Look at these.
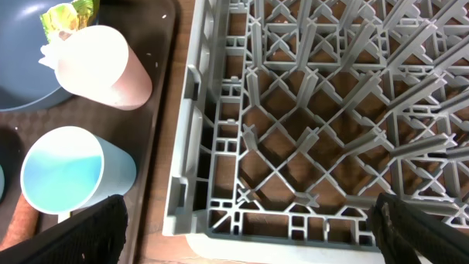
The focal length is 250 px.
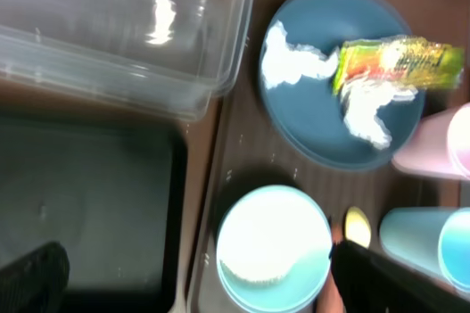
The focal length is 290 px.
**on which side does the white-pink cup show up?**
right

